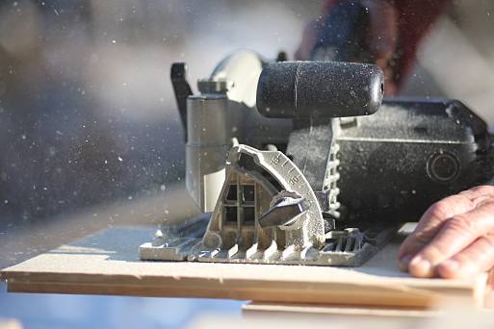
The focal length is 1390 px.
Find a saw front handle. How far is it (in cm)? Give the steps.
Pixel: (319, 89)
Opposite edges: (256, 92), (383, 88)
Apparent size = √((383 - 256)² + (92 - 88)²) = 127 px
Physical size ≈ 9.0 cm
Distance = focal length · physical size / apparent size = 1390 · 9.0 / 127 = 98.5 cm
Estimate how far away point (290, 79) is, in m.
0.99
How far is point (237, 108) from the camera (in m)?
1.07
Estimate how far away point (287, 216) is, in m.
0.94
